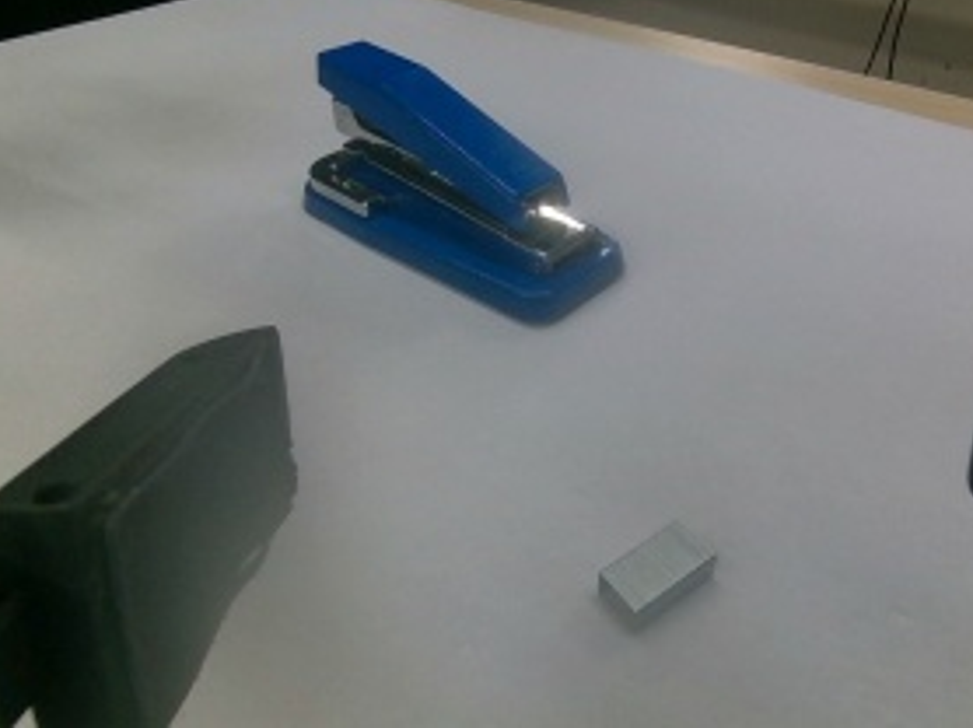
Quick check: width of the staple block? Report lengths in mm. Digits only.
14

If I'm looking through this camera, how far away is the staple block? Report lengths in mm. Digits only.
167

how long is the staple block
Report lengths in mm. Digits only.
24

